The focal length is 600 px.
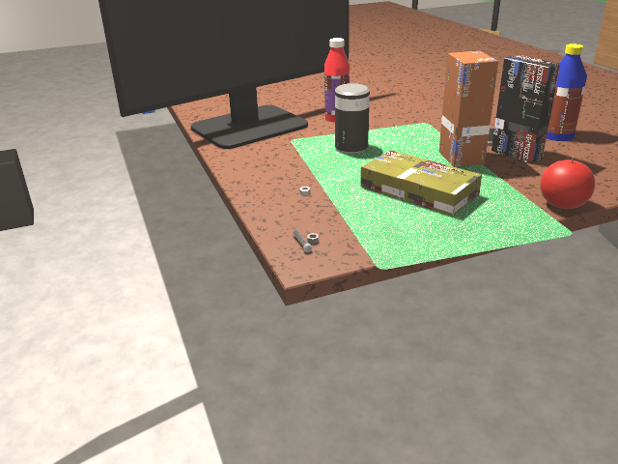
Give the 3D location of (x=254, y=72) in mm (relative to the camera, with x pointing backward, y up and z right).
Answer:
(-1256, 337, -115)

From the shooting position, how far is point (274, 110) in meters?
1.371

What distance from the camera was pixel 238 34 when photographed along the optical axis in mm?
1199

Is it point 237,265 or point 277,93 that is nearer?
point 277,93

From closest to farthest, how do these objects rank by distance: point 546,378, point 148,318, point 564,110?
1. point 564,110
2. point 546,378
3. point 148,318

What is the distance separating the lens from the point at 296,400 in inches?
57.20

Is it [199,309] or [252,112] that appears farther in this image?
[199,309]

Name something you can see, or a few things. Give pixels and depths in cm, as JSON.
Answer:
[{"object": "box", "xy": [421, 182], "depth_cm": 96.2}, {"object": "monitor", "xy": [219, 57], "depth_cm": 119.6}, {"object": "can", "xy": [351, 118], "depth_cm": 112.6}]

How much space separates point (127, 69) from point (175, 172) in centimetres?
155.6

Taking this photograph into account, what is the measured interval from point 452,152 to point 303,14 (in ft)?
1.491

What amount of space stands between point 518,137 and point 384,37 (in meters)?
1.055

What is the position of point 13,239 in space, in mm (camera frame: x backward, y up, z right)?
(-2163, -26, -1075)

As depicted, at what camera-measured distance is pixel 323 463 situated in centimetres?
129.4

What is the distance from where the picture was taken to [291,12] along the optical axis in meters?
1.250

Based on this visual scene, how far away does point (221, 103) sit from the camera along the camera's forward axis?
4.774 feet

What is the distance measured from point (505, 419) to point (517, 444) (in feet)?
0.237

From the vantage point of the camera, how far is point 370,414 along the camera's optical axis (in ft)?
4.626

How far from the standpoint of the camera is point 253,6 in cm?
119.4
